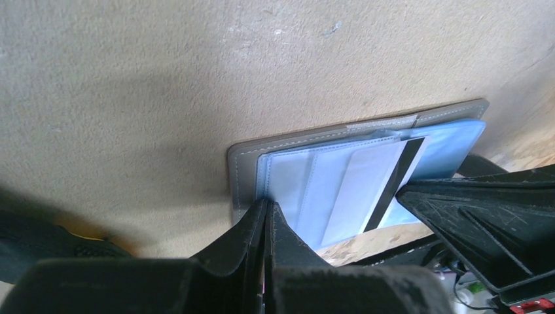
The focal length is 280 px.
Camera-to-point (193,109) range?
102mm
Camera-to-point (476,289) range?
396mm
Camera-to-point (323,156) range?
139mm
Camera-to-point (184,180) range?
125mm
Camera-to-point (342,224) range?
186mm
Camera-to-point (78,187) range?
106mm
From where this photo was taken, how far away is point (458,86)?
152mm
